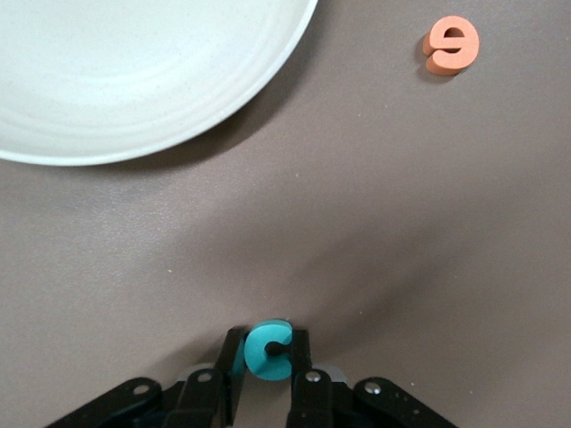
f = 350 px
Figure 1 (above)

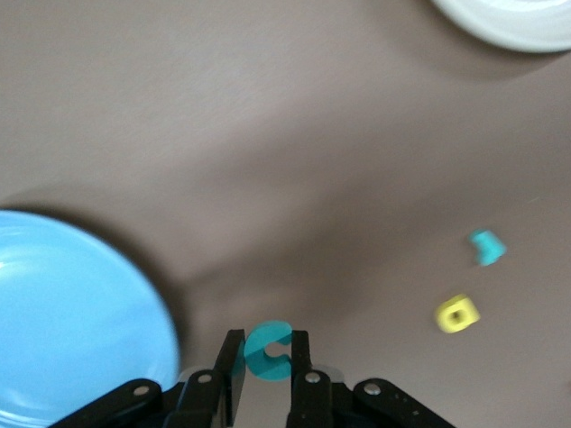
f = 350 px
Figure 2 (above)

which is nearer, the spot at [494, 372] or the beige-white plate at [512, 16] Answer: the beige-white plate at [512, 16]
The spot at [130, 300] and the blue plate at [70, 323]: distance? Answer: 2.0 in
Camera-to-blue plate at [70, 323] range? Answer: 9.9 in
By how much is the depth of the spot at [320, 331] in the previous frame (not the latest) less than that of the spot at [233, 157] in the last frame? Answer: 2.8 in
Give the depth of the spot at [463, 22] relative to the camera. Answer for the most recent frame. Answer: 8.2 in
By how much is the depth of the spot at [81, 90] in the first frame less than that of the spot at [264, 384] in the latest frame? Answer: 5.0 in
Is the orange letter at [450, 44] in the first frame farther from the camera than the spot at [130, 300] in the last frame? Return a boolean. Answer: false
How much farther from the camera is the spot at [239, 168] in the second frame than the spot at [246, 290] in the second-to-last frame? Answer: 3.0 in
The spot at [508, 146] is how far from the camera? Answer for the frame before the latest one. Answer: 6.9 in
